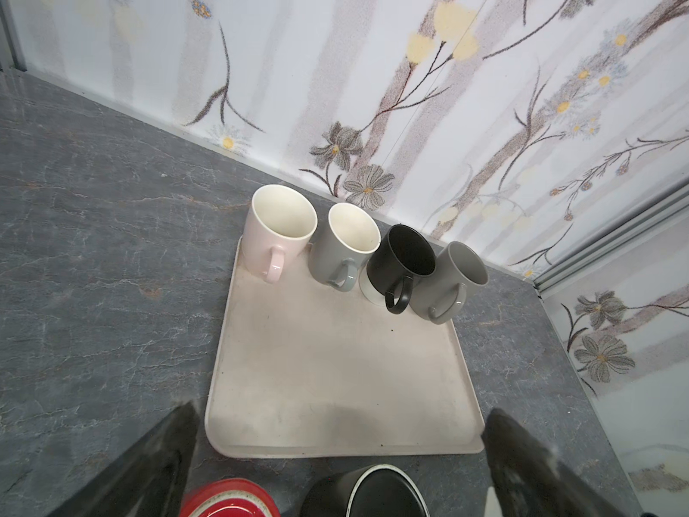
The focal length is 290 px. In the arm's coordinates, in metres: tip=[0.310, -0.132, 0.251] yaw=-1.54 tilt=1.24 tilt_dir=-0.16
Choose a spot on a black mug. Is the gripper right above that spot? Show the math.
Black mug: pixel (382, 493)
Spot straight below the gripper: (208, 484)
Gap right in the picture ≈ 0.117 m
Gap up in the picture ≈ -0.008 m
Picture right, in the arm's axes = (cos(yaw), sin(yaw)) = (cos(-1.54), sin(-1.54)) = (0.031, -1.000)
Picture up, in the arm's axes = (-sin(yaw), cos(yaw)) = (1.000, 0.031)
Move = gap right * picture right + gap up * picture up = 0.117 * (0.031, -1.000) + (-0.008) * (1.000, 0.031) = (-0.004, -0.117) m
Goal = tip + move = (0.310, -0.132) + (-0.004, -0.117) = (0.306, -0.249) m
Length of the move = sqrt((-0.004)^2 + (-0.117)^2) = 0.117 m
Lined up (within 0.02 m)? 0.117 >= 0.02, so no
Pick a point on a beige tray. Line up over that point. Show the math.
Beige tray: pixel (341, 359)
Spot straight below the gripper: (208, 484)
Gap right in the picture ≈ 0.131 m
Gap up in the picture ≈ 0.127 m
Picture right, in the arm's axes = (cos(yaw), sin(yaw)) = (cos(-1.54), sin(-1.54)) = (0.031, -1.000)
Picture up, in the arm's axes = (-sin(yaw), cos(yaw)) = (1.000, 0.031)
Move = gap right * picture right + gap up * picture up = 0.131 * (0.031, -1.000) + 0.127 * (1.000, 0.031) = (0.131, -0.127) m
Goal = tip + move = (0.310, -0.132) + (0.131, -0.127) = (0.441, -0.259) m
Length of the move = sqrt(0.131^2 + (-0.127)^2) = 0.182 m
Lined up already (within 0.02 m)? 0.182 >= 0.02, so no
